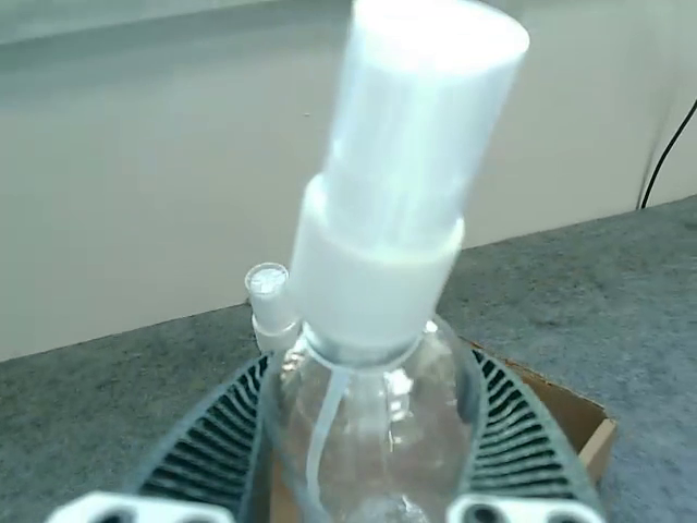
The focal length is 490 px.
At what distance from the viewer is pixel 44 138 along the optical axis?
1.124ft

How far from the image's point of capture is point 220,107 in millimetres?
356

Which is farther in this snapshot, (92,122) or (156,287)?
(156,287)

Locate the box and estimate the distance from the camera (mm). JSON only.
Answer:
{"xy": [577, 420], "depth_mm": 254}

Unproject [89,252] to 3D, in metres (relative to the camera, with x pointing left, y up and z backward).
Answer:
(0.213, 0.008, -0.388)

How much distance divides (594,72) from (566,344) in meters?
0.225

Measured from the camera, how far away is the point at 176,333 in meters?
0.410

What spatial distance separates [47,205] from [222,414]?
0.350 m

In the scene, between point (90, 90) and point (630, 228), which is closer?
point (90, 90)

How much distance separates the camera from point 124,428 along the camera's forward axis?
329mm

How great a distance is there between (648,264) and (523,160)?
133 millimetres

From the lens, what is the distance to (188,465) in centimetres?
8.0

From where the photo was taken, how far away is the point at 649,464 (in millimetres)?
256

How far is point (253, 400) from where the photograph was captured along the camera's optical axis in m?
0.097

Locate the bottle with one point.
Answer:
(361, 435)

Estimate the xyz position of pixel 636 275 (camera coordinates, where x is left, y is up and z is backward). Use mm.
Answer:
(-220, -10, -394)

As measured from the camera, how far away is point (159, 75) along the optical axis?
33.7cm

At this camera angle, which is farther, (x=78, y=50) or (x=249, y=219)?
(x=249, y=219)

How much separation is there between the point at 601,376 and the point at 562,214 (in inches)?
7.75
